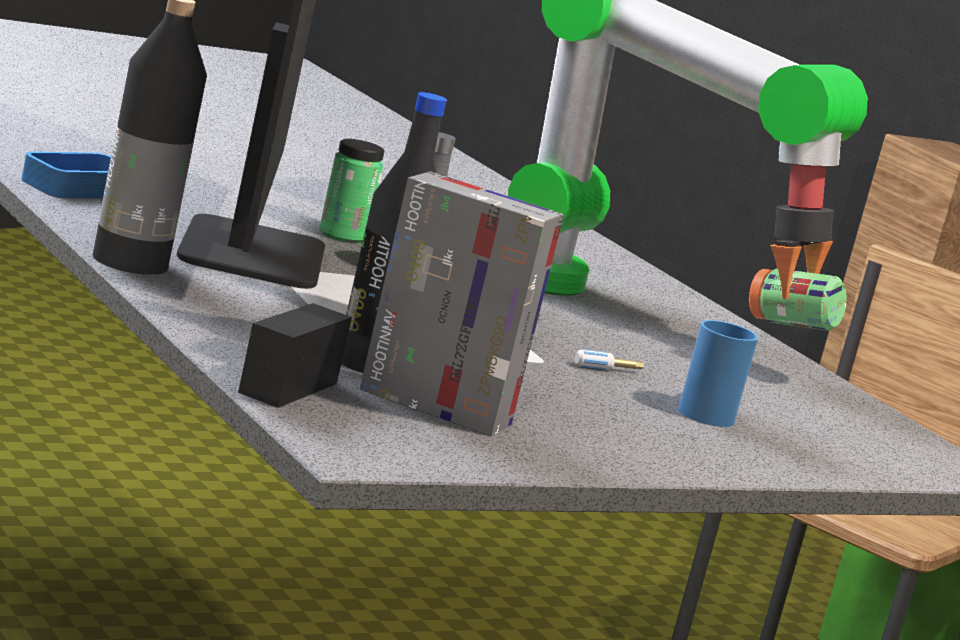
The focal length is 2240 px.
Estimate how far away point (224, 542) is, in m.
4.33
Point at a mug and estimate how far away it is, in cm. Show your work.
Location: (717, 373)
Edges: (703, 423), (731, 323)
Apparent size = √((731 - 703)² + (423 - 323)²) = 104 px
Physical size ≈ 12.3 cm
Depth = focal length × physical size / apparent size = 2240 × 12.3 / 104 = 264.9 cm
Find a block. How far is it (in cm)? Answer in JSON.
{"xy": [294, 354], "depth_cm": 221.6}
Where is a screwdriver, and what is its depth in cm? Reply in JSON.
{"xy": [603, 361], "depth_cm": 260.2}
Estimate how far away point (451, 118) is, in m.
6.50
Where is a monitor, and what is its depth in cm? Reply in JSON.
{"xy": [269, 244], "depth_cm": 276.7}
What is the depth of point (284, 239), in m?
2.81
